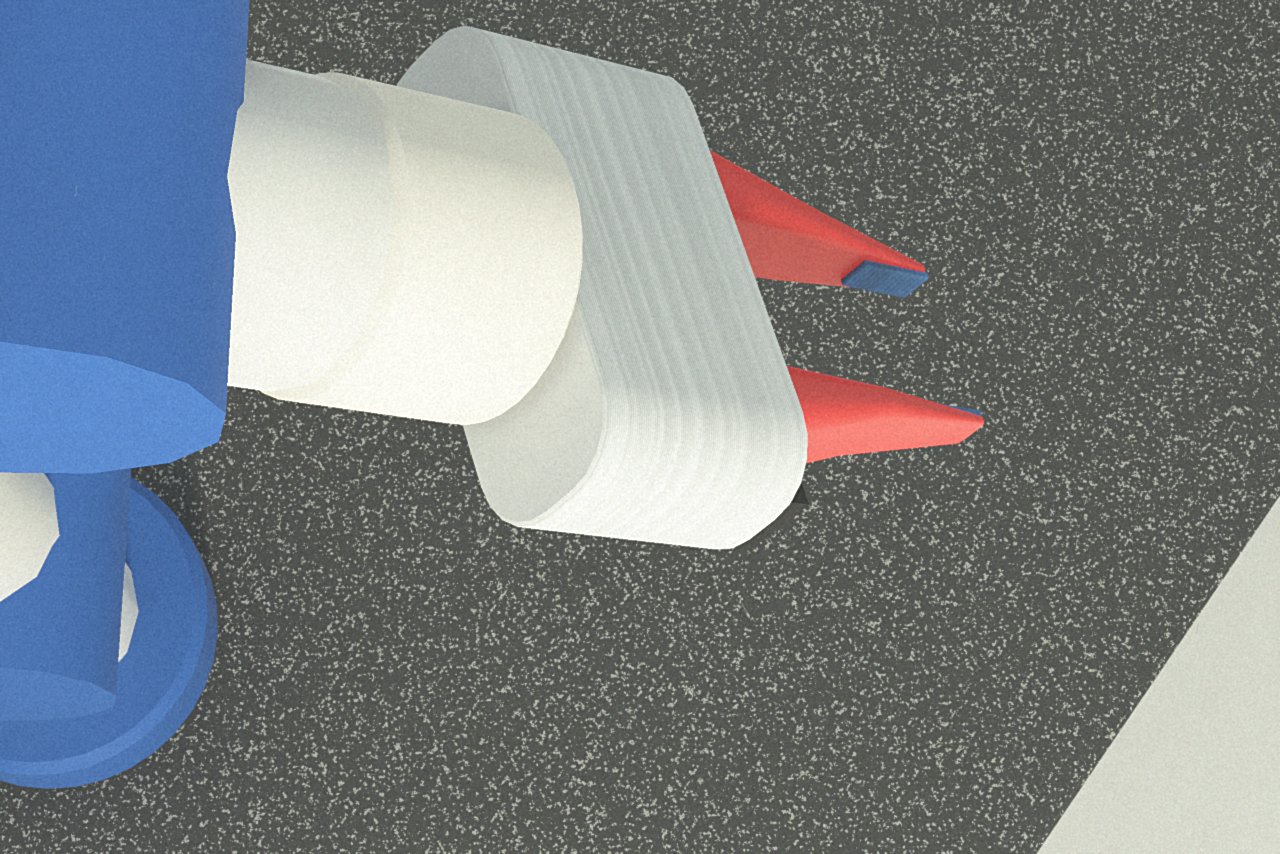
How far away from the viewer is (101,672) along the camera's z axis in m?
1.001

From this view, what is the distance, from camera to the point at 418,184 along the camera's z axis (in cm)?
64.8

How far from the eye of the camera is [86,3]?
59.2 cm

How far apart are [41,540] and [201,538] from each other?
0.574ft

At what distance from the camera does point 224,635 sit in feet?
3.751

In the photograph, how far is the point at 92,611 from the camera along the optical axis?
0.998 metres

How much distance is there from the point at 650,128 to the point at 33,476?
323mm

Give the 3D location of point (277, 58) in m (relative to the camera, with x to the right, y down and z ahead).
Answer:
(-0.144, -0.146, 1.211)

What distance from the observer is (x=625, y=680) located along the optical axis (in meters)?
1.137

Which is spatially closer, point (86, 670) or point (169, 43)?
point (169, 43)

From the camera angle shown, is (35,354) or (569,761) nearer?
(35,354)

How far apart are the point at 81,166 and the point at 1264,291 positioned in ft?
2.263

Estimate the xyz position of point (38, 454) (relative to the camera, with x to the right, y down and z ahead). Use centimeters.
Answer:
(-12.5, 0.6, 63.8)

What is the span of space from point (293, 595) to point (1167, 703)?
102.7cm

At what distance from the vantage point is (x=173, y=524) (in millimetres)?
1121

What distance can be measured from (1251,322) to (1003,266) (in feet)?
0.319

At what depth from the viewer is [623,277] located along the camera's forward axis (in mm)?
697

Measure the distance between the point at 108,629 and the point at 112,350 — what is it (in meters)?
0.446

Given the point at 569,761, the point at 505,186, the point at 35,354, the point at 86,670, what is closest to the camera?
the point at 35,354

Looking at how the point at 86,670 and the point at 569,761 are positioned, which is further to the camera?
the point at 569,761

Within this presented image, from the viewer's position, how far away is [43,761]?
1095 mm

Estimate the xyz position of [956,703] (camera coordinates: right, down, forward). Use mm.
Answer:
(117, 102, 1133)

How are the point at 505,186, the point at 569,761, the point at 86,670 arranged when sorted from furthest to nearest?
the point at 569,761, the point at 86,670, the point at 505,186
